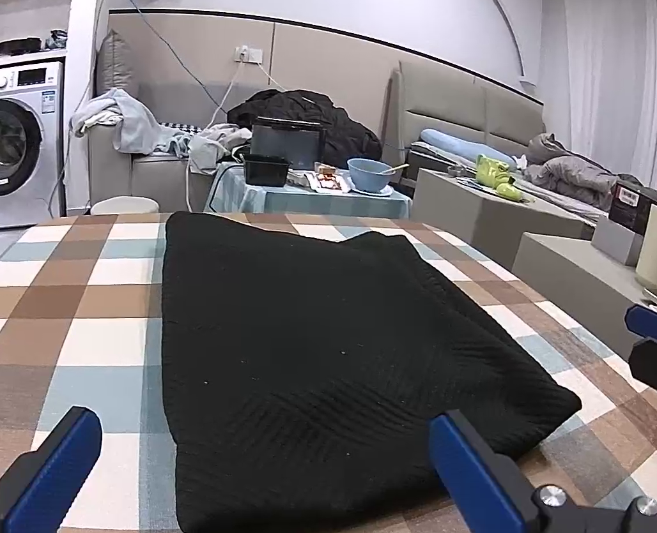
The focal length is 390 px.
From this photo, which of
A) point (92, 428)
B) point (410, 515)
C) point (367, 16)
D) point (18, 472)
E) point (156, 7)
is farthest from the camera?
point (367, 16)

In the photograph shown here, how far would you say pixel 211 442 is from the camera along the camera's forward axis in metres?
0.18

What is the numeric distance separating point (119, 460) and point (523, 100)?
4908 mm

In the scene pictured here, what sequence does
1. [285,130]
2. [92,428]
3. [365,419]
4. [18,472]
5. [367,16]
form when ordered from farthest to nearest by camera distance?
[367,16]
[285,130]
[365,419]
[92,428]
[18,472]

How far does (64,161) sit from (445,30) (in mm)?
3403

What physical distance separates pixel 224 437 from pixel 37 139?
2051 millimetres

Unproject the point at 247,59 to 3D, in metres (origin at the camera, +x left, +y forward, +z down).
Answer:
(0.523, 2.521, -1.517)

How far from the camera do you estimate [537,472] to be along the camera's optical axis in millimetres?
213

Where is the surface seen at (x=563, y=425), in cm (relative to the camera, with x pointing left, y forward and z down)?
(-20.0, 26.2, 12.2)

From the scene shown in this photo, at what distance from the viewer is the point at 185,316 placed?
276mm

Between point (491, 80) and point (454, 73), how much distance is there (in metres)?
0.61

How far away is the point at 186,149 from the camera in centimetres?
173.3

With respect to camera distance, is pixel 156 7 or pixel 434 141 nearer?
pixel 156 7

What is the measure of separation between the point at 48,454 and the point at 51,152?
2154 millimetres

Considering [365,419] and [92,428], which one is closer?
[92,428]

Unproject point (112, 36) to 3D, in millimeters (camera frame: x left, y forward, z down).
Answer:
(1102, 1641, -1309)

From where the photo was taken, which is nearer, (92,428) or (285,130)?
(92,428)

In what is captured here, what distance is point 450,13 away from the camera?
312.8 centimetres

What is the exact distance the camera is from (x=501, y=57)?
141.50 inches

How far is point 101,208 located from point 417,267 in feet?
4.98

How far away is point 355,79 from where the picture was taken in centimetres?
297.7

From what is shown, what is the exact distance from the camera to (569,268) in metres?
0.54

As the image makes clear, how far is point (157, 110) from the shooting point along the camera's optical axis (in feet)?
7.33
